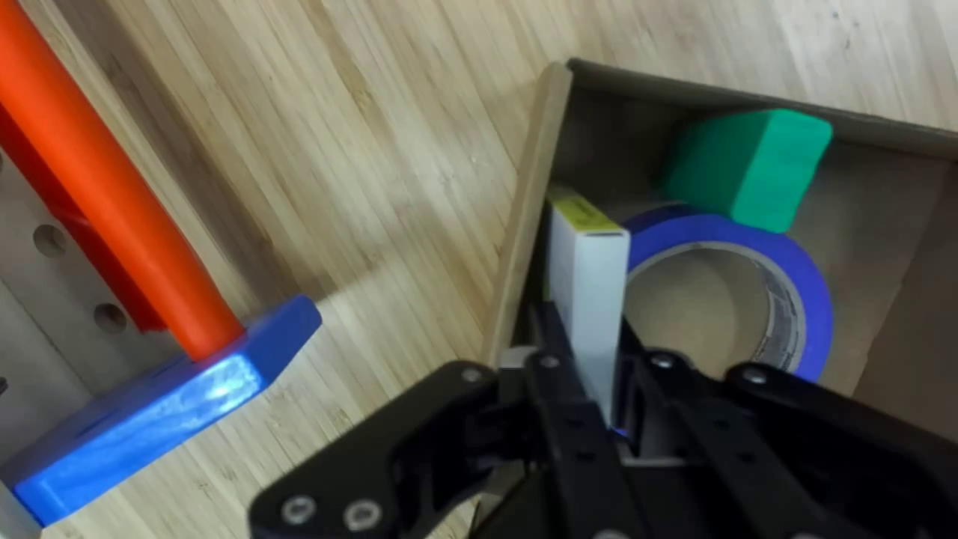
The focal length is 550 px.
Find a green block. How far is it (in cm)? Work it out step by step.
Location: (746, 156)
Edges: (727, 216), (763, 110)
Size in pixels = √((763 - 727)² + (216 - 110)²) = 112 px
Physical size ≈ 3.2 cm
Distance = focal length × physical size / size in pixels = 550 × 3.2 / 112 = 15.7 cm
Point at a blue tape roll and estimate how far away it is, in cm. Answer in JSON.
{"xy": [673, 230], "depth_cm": 20.5}
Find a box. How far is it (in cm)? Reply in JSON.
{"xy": [876, 219], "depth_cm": 23.1}
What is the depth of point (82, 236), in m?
0.241
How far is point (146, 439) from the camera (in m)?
0.163
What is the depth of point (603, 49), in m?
0.217
